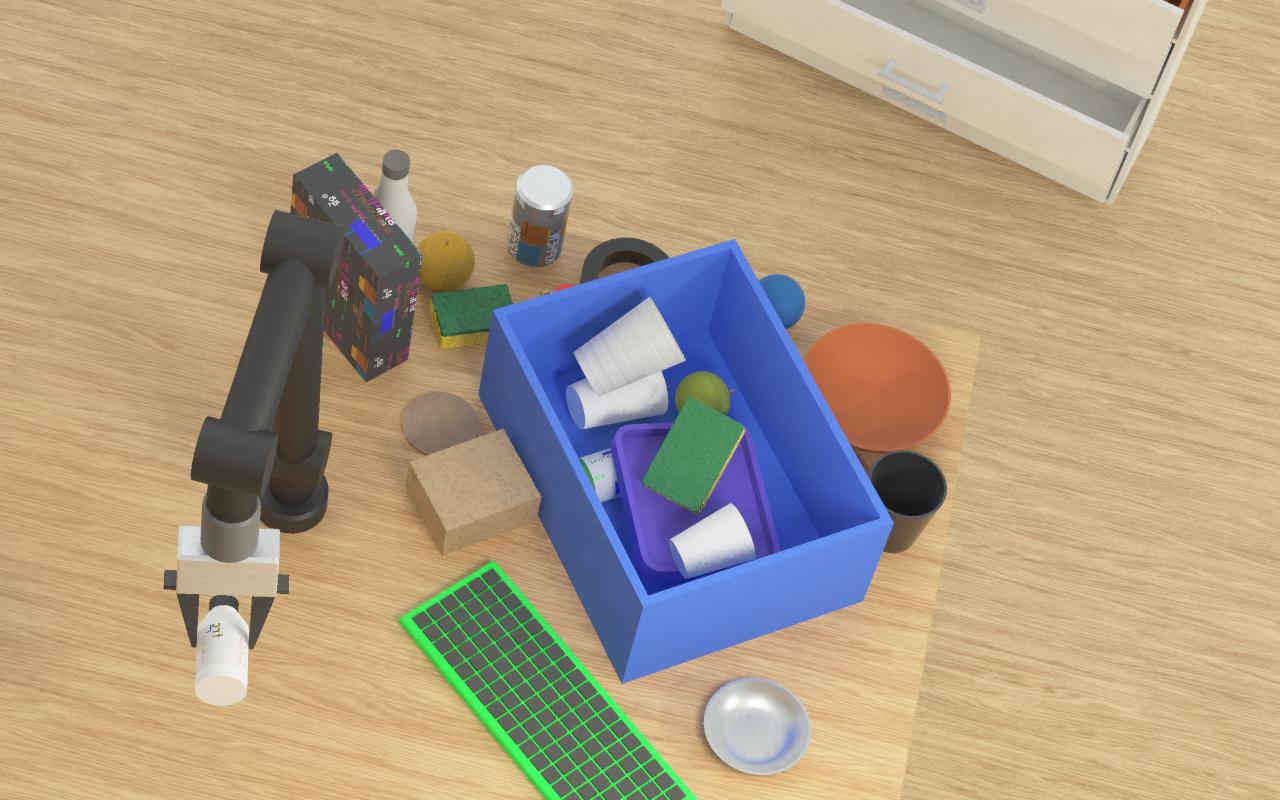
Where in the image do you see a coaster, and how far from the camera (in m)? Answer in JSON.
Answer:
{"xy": [439, 422], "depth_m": 3.600}

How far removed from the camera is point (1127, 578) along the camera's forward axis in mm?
4411

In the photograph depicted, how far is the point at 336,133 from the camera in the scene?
4.65 m

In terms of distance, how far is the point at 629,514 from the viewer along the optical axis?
11.429ft

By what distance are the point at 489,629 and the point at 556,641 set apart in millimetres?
74

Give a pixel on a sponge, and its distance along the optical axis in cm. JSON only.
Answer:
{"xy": [693, 455], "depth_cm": 349.1}

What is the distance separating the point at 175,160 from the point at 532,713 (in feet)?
2.75

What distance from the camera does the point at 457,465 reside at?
3.51 metres

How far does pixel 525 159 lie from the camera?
4670mm

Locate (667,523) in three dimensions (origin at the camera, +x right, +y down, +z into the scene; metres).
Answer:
(0.030, 0.137, 3.502)

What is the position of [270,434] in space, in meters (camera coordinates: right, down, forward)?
(-0.345, 0.032, 2.958)

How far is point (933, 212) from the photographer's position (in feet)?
15.49

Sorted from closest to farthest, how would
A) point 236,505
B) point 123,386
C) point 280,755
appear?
point 236,505 < point 280,755 < point 123,386

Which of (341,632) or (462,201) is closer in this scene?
(341,632)

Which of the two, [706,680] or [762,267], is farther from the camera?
[762,267]

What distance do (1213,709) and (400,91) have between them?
1491 mm

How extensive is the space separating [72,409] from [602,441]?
598 millimetres

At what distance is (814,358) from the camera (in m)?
3.68

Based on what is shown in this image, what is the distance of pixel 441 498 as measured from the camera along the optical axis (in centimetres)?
348.5
